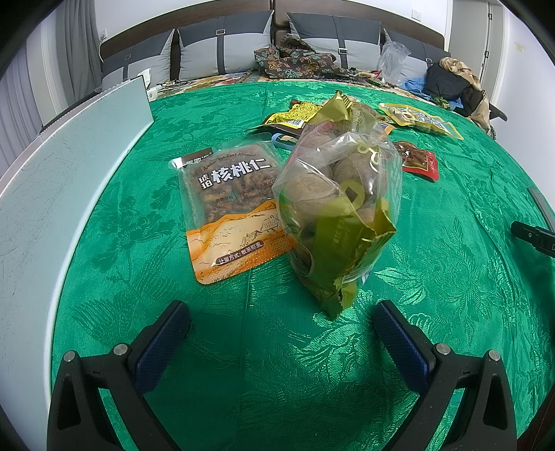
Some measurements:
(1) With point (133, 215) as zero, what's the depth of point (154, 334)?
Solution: -0.092 m.
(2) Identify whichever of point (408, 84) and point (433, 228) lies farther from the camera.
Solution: Point (408, 84).
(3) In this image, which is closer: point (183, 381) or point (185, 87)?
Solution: Point (183, 381).
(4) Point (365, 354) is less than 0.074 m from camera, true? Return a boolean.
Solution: False
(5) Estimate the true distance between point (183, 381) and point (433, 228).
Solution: 0.210 m.
